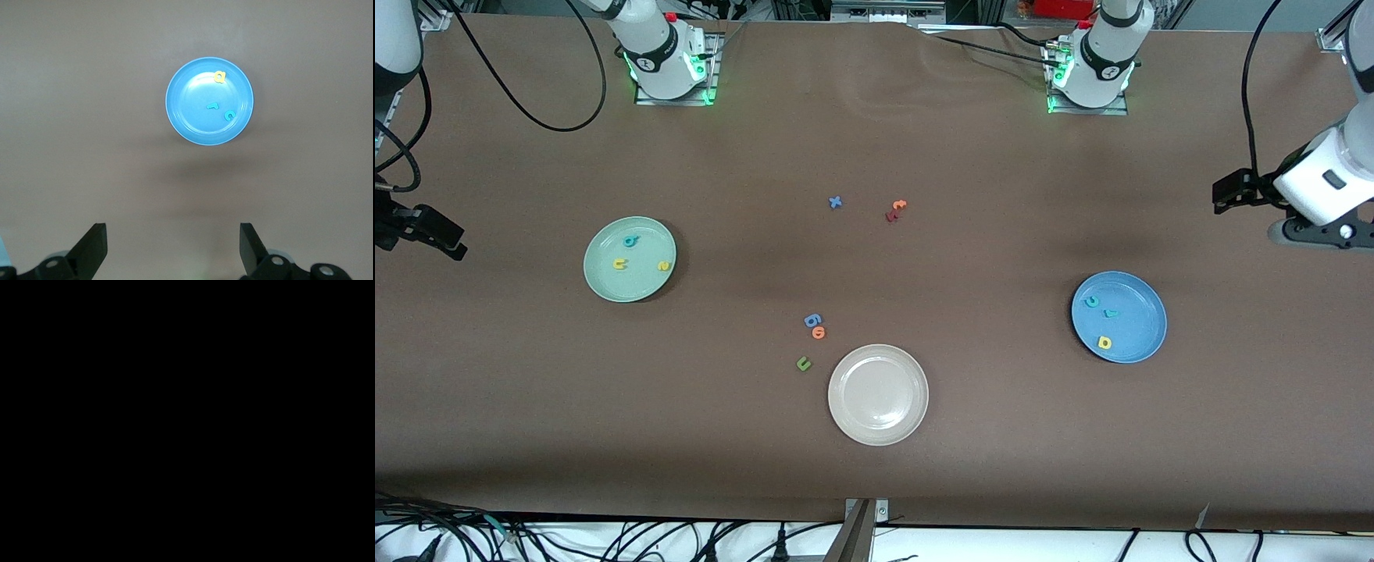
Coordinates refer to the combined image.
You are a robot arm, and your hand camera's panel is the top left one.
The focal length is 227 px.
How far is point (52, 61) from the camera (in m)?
0.54
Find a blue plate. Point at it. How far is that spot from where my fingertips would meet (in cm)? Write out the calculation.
Where the fingertips would meet: pixel (174, 228), depth ~ 16.4 cm
Blue plate: pixel (192, 111), depth ~ 53.6 cm
Ahead = object depth - fingertip depth = 53.6 - 16.4 = 37.2 cm
Right of the fingertips ~ 2.0 cm
Down from the fingertips ~ -13.5 cm
Straight-line distance = sqrt(ahead**2 + right**2 + down**2) = sqrt(37.2**2 + 2.0**2 + (-13.5)**2) = 39.6 cm
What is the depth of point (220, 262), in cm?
64.0
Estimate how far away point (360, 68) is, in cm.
48.2
